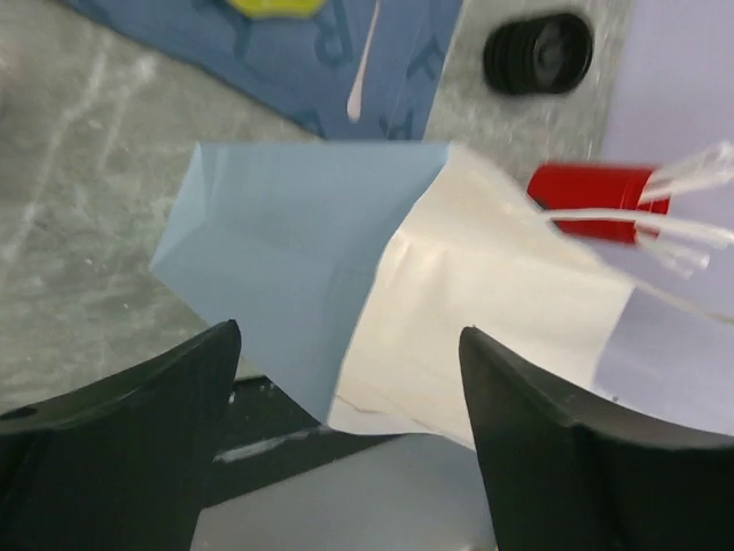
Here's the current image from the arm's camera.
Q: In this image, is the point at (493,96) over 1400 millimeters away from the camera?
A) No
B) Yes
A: A)
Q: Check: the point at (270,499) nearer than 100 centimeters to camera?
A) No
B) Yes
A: B)
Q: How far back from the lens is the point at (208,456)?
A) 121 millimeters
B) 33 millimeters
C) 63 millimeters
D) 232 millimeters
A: A)
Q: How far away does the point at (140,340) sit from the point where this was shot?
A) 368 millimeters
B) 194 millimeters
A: A)
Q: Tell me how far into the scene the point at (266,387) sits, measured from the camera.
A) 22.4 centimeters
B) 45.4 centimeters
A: B)
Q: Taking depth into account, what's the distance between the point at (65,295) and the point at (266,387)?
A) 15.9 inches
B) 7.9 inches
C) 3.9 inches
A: B)
